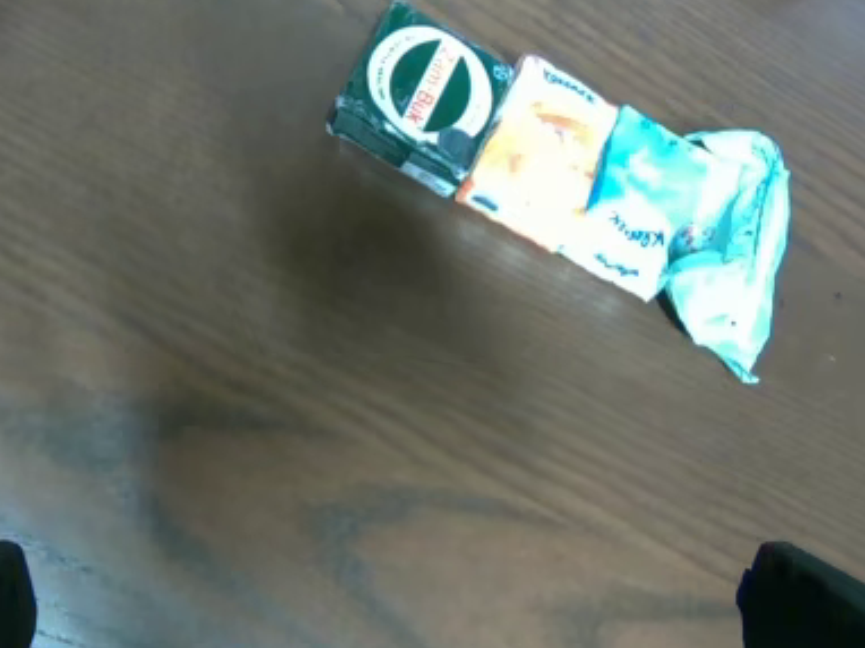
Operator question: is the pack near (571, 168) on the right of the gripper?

yes

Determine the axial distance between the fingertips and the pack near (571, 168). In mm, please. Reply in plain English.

In the pointing direction, the distance still to close between the jaws and the pack near (571, 168) is 238mm.

